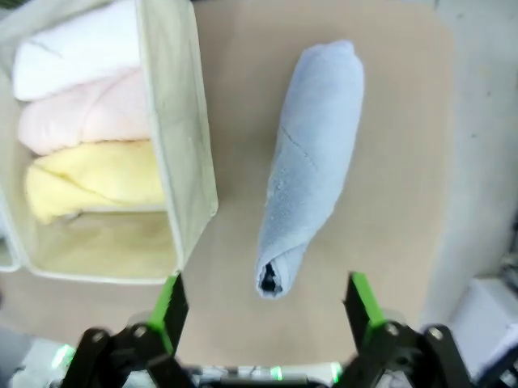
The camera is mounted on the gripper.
Does the blue cone towel at <312, 162> measure wider than 5 centimeters across? Write 1 for yes and 0 for no.

1

